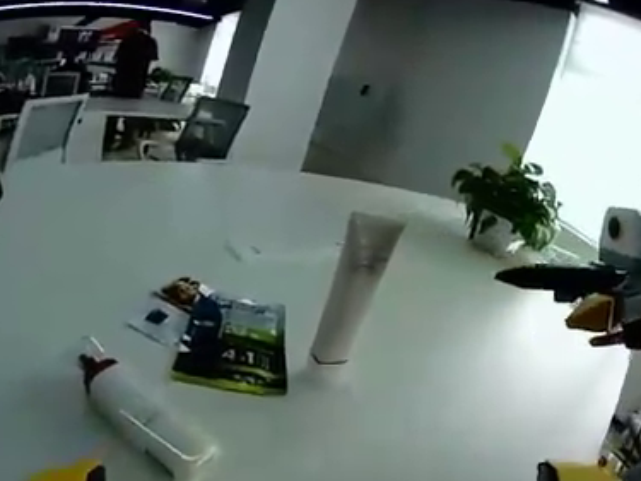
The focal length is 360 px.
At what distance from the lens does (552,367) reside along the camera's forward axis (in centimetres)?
53.3

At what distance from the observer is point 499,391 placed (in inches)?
16.89

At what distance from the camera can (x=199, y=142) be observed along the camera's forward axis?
2133 millimetres

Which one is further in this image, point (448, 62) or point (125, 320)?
point (448, 62)

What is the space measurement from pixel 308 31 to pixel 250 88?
69.1 centimetres

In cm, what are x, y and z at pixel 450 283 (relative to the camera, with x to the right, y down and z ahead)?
(27.9, 8.6, 73.7)

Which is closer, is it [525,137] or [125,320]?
[125,320]

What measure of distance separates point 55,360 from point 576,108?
2.924 metres

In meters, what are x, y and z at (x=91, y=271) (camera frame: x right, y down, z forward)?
(-0.314, 0.029, 0.423)

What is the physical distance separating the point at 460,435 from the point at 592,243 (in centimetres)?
234.2

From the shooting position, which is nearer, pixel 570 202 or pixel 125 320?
pixel 125 320

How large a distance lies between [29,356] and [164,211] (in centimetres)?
43.5

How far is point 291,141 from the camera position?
308.6 cm

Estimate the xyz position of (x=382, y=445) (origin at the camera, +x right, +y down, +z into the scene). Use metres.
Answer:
(0.059, 0.193, 0.299)

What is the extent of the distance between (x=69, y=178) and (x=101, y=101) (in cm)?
221.2

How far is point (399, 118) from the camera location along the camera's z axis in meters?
3.131

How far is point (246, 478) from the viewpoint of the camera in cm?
23.3

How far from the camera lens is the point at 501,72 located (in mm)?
2386

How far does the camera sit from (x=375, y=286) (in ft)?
1.065

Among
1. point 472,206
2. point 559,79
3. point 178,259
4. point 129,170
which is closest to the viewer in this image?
point 178,259

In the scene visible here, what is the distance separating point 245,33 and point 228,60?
32.3 cm

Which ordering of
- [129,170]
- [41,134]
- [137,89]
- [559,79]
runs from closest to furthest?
[129,170] < [41,134] < [559,79] < [137,89]

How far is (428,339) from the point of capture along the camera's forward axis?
0.501 metres
